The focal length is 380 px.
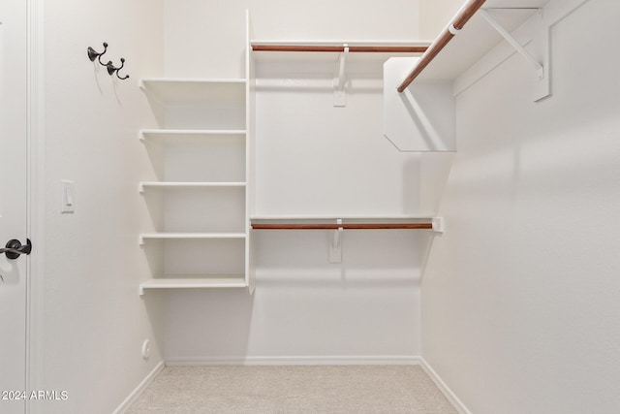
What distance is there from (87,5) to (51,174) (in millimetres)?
754

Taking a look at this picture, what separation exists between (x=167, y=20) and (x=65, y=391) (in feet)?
7.06

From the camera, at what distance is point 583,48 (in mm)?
1079

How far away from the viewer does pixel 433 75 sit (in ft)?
6.19

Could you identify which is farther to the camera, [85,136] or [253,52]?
[253,52]

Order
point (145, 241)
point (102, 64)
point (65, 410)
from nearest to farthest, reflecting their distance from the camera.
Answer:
1. point (65, 410)
2. point (102, 64)
3. point (145, 241)

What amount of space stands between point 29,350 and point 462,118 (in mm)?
1988

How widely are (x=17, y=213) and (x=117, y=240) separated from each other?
64 cm

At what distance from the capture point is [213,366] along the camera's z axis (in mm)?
2443

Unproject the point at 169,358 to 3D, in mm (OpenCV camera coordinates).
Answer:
(-899, 964, 2451)

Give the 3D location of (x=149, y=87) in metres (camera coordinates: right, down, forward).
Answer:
(-0.92, -0.69, 2.21)

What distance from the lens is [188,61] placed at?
247cm

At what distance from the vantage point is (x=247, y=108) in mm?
2154

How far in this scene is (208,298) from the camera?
246 cm

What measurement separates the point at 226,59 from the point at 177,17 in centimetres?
41

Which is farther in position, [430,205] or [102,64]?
[430,205]

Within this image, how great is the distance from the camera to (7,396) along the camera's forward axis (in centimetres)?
117

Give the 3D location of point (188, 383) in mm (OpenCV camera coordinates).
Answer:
(-697, 1010, 2201)

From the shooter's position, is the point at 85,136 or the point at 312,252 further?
the point at 312,252

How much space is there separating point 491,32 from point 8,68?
1.65 metres

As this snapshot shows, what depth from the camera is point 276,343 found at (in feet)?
8.12

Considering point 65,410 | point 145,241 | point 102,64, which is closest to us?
point 65,410

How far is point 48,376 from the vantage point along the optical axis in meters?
1.32
